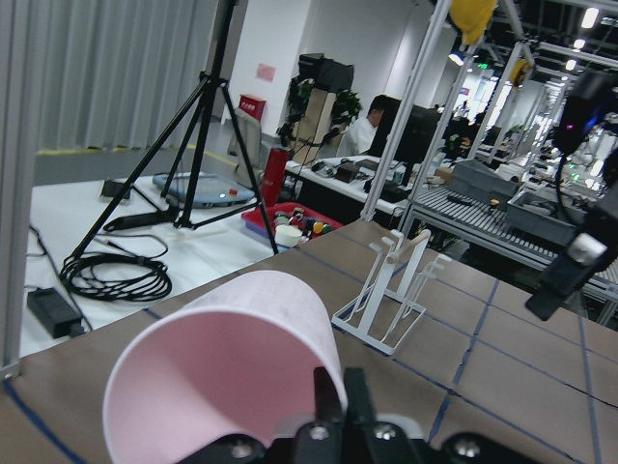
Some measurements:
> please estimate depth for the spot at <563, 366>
Approx. 100.2cm
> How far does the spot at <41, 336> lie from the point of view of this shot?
Approx. 72.2cm
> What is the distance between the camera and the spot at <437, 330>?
Approx. 100.6cm
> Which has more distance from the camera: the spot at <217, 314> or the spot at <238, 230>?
The spot at <238, 230>
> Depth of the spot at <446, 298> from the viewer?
Approx. 120.0cm
